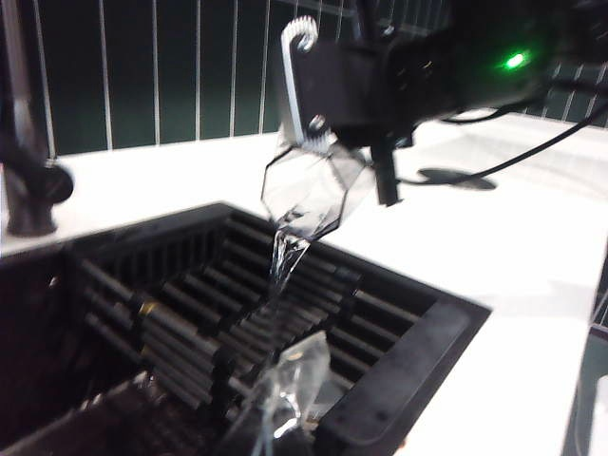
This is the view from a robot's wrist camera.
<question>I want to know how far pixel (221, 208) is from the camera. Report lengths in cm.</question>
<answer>roughly 59.7 cm</answer>
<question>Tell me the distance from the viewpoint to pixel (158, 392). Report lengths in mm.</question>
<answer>roughly 549 mm</answer>
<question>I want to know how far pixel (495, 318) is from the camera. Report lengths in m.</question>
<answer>roughly 0.426 m</answer>
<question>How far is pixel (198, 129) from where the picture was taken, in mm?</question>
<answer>roughly 716 mm</answer>
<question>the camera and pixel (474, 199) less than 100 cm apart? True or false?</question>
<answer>true</answer>
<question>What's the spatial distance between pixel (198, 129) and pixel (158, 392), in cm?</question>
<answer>roughly 40.8 cm</answer>
